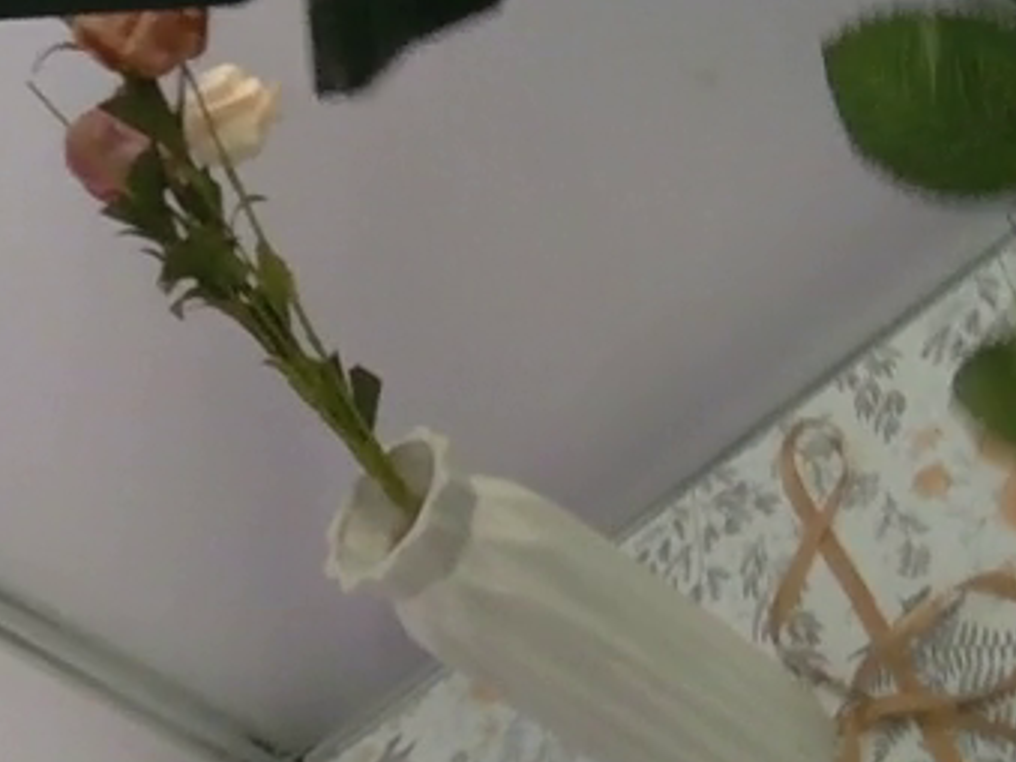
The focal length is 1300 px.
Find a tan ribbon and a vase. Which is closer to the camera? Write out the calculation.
Tan ribbon: at (924, 709), depth ≈ 55.1 cm
Vase: at (534, 607), depth ≈ 49.5 cm
Comparison: 49.5 < 55.1
Closer: vase
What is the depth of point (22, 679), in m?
0.891
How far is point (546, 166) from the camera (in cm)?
72.2
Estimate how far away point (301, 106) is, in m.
0.698
